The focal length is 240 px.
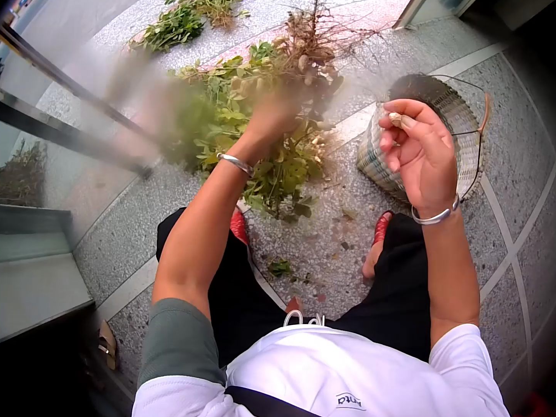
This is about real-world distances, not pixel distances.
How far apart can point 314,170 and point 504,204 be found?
3.410ft

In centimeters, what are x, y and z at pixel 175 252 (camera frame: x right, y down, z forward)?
(-12.4, 5.1, 25.9)

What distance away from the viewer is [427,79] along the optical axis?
0.502m

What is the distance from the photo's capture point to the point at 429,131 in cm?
17.1

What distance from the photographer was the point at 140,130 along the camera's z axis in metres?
0.738

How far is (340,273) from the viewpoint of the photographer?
29.43 inches

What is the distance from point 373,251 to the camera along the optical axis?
0.692 metres

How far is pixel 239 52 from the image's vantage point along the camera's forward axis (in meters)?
0.781

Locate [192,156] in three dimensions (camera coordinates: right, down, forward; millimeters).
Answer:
(-305, -178, 776)

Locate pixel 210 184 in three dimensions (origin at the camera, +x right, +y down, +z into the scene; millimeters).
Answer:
(-83, -29, 282)

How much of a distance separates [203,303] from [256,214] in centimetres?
50.4

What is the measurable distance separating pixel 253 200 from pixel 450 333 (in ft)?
1.446

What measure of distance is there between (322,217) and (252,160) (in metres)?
0.484

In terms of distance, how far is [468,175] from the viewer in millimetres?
536

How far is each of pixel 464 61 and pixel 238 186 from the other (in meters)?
1.363

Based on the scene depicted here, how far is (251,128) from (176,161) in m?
0.570

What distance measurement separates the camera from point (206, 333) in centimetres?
22.5

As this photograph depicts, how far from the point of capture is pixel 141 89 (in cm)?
77.3
